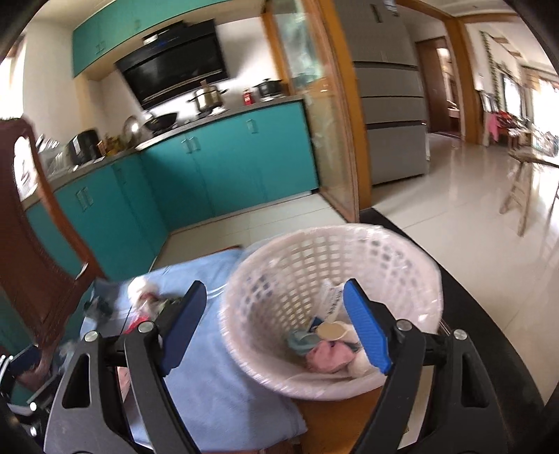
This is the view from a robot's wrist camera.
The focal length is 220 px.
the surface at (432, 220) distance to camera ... 105 centimetres
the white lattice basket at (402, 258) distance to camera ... 28 centimetres
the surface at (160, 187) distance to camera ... 145 centimetres
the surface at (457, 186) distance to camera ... 132 centimetres
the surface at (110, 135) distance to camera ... 150 centimetres
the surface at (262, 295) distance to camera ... 34 centimetres
